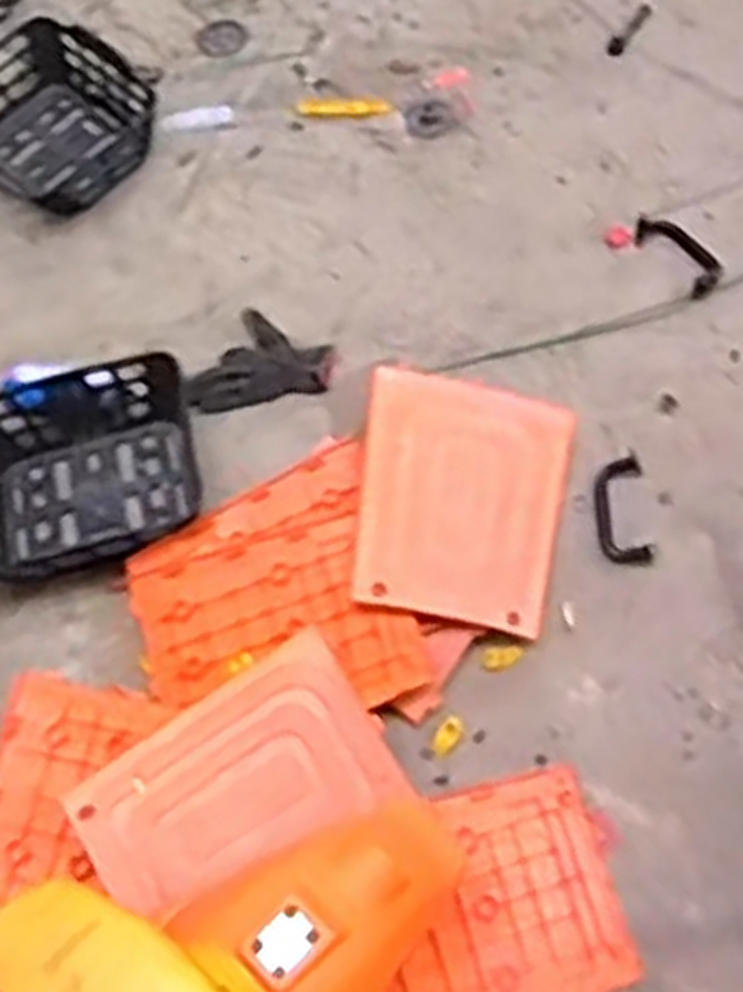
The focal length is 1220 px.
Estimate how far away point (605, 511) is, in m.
1.542
